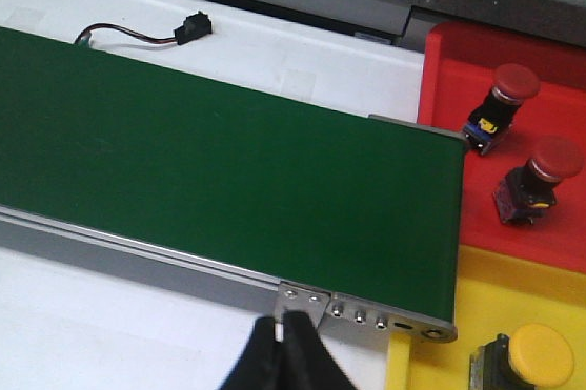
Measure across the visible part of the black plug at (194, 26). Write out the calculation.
Real span ≈ 3.9 cm
Edges: (174, 35), (209, 20)
Apparent span = √((209 - 174)² + (35 - 20)²) = 38 px
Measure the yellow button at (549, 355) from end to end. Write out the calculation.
Real span ≈ 3.7 cm
Edges: (509, 355), (572, 355)
Apparent span = 572 - 509 = 63 px
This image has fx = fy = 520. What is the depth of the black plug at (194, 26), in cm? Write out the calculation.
Distance from the camera = focal length · real span / apparent span = 520 · 3.9 / 38 = 53.4 cm
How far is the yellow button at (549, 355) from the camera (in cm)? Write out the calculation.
Distance from the camera = focal length · real span / apparent span = 520 · 3.7 / 63 = 30.5 cm
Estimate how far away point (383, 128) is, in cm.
39.4
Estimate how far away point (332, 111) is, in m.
0.398
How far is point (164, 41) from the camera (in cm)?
51.0
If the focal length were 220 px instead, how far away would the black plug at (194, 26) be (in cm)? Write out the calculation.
Distance from the camera = focal length · real span / apparent span = 220 · 3.9 / 38 = 22.6 cm
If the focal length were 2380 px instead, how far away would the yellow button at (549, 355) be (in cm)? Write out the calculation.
Distance from the camera = focal length · real span / apparent span = 2380 · 3.7 / 63 = 139.8 cm
